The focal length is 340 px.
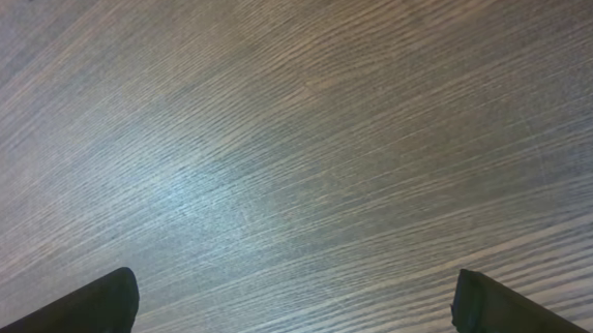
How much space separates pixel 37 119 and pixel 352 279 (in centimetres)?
29.0

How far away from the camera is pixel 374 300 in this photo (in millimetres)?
208

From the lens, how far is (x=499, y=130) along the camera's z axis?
0.18 m

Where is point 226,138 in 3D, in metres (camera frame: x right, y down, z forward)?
(-0.048, -0.020, 0.231)

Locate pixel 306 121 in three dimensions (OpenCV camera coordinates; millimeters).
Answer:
(7, -28, 211)

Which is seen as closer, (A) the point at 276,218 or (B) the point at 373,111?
(B) the point at 373,111

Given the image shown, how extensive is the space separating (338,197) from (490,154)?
8.8 cm

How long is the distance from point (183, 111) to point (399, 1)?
0.16m

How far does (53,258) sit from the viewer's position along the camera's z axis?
0.30 meters

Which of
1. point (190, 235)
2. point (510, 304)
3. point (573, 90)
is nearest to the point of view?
point (510, 304)

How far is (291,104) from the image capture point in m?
0.21

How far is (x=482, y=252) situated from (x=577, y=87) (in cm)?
9.8

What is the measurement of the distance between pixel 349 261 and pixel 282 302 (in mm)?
57

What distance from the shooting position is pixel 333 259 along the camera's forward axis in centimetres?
21.4

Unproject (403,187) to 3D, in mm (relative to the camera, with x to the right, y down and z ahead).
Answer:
(63, 12, 196)

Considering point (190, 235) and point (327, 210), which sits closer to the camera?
point (327, 210)

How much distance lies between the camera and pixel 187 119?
23.9 centimetres

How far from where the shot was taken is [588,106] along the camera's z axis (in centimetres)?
16.4

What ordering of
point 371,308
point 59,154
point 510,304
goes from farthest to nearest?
point 59,154 > point 371,308 > point 510,304

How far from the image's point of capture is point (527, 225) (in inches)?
6.98

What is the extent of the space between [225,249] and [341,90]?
136 mm

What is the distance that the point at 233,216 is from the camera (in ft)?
0.77

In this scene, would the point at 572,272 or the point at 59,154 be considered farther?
the point at 59,154
